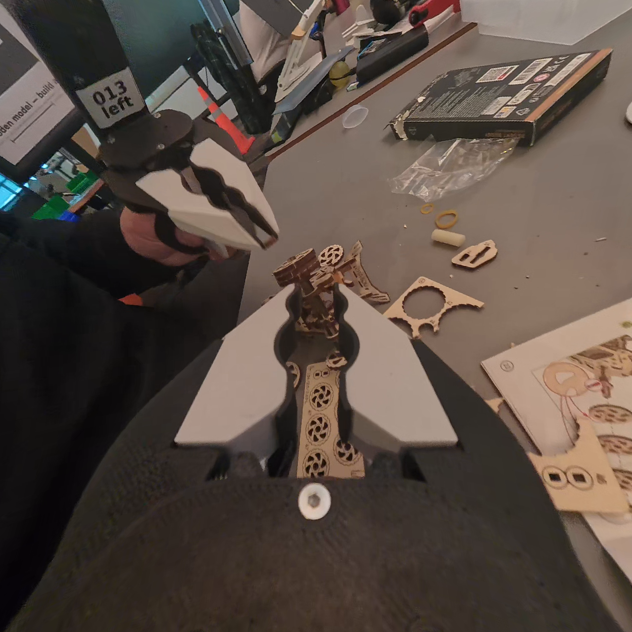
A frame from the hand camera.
Q1. Determine whether the grey table near (345, 197) or the wooden model near (311, 268) is closer to the camera.
A1. The wooden model

Q2. Tell me the distance from the viewpoint to the point at (570, 282).
A2. 17.2 centimetres

Q3. How far away does the point at (457, 408) sit from the point where this was shot?
A3. 7.1 centimetres

Q4. Tell me the distance between the camera and the point at (427, 101).
A4. 32.9 centimetres

Q5. How far does the camera sit from the point at (175, 262)?
A5. 28.5 centimetres

Q6. If you stretched a string from the grey table near (345, 197) straight to the wooden model near (311, 268), how long would it be?
A6. 22.2 centimetres

Q7. Camera-to-point at (596, 403) range?
A7. 13.2 centimetres

Q8. From the camera, how far is the point at (175, 83)?
A8. 341.4 centimetres

